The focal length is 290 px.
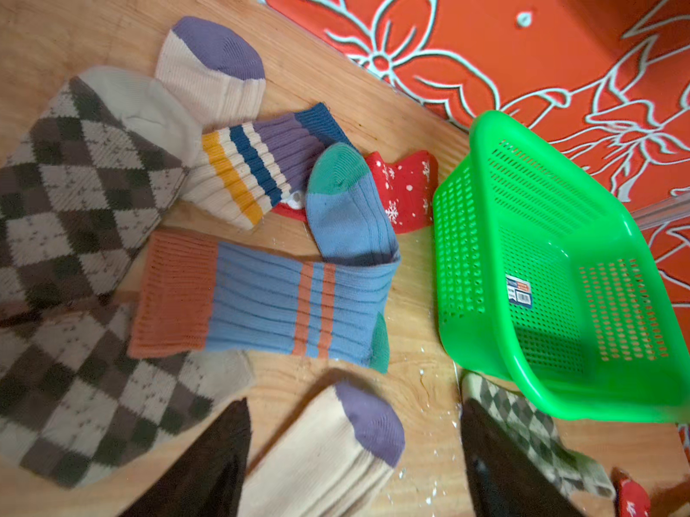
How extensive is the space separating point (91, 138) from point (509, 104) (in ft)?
1.636

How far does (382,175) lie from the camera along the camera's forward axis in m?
0.284

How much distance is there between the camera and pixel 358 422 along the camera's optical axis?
0.215 meters

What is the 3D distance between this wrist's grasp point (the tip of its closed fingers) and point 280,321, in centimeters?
12.4

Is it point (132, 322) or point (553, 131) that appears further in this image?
point (553, 131)

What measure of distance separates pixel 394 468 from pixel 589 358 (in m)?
0.368

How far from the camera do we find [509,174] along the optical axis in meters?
0.345

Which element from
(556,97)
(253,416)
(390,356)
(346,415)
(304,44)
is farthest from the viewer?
(556,97)

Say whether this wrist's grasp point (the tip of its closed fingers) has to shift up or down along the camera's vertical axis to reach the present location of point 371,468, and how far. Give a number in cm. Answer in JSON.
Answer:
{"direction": "down", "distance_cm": 9.3}

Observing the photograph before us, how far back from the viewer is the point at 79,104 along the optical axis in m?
0.167

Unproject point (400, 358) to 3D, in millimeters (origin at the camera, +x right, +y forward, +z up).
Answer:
(50, 262, -84)

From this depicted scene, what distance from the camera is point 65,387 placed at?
139 millimetres

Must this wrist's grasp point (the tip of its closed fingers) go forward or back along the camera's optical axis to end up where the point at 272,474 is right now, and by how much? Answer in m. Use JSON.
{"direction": "forward", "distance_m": 0.090}

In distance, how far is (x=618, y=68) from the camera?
0.370 m

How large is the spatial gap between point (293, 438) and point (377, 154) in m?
0.237

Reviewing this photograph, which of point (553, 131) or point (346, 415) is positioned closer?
point (346, 415)

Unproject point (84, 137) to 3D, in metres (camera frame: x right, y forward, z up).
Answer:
(-0.145, 0.163, 0.063)

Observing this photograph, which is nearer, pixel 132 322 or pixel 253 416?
pixel 132 322

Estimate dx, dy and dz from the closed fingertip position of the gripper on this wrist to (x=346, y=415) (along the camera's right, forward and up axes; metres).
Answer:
(-0.001, 0.116, -0.058)

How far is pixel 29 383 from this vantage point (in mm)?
132

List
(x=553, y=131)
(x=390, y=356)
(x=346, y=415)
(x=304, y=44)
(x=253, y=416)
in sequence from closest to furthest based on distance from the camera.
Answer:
1. (x=253, y=416)
2. (x=346, y=415)
3. (x=390, y=356)
4. (x=304, y=44)
5. (x=553, y=131)

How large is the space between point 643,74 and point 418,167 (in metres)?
0.354

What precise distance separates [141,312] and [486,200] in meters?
0.246

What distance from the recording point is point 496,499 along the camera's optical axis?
0.255 feet

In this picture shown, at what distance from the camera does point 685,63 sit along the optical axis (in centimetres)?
35.8

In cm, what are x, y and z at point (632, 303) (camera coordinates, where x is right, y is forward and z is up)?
(40.6, 40.1, -6.0)

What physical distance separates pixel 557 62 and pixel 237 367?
50.0 cm
